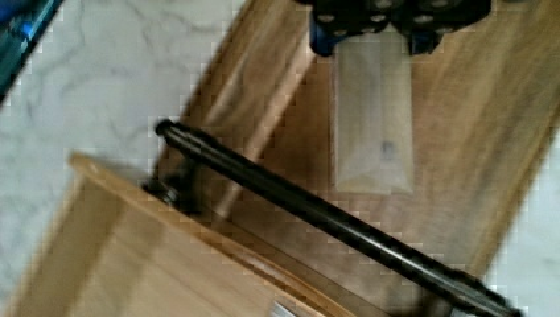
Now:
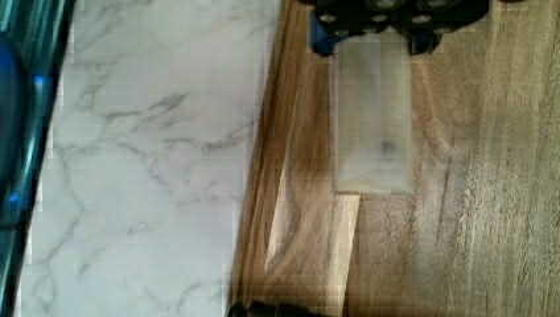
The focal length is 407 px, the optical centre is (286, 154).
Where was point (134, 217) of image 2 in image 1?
[120, 62]
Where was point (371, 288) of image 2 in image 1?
[274, 163]
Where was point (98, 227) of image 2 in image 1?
[90, 61]
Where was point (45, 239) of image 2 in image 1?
[47, 58]
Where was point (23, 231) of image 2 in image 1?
[33, 47]
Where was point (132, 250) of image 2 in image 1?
[110, 86]
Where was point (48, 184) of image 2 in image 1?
[65, 17]
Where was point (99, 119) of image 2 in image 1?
out of view
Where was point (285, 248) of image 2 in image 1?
[223, 116]
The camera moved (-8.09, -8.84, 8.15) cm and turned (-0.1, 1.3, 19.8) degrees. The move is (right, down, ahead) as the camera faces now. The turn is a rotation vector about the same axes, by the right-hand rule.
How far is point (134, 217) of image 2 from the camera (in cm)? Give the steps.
Match in image 1: (120, 62)
Lens distortion: small
Without the rotation = (120, 62) rotated by (0.1, -1.3, -19.8) degrees = (87, 124)
Shift in y = 124 - 217 = -93 px
Pixels from centre = 124 - 154 = -30 px
Depth = (focal length × move down - pixels from centre × move ahead) / shift = (407 × (-8.84) - (-30) × 8.15) / (-93) = (-3597.88 - (-244.5)) / (-93) = -3353.38 / (-93) = 36.1 cm
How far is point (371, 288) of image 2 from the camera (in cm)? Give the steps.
Match in image 1: (274, 163)
Lens distortion: small
Without the rotation = (274, 163) rotated by (0.1, -1.3, -19.8) degrees = (269, 167)
Shift in y = 167 - 288 = -121 px
Pixels from centre = 167 - 154 = 13 px
Depth = (focal length × move down - pixels from centre × move ahead) / shift = (407 × (-8.84) - 13 × 8.15) / (-121) = (-3597.88 - 105.95) / (-121) = -3703.83 / (-121) = 30.6 cm
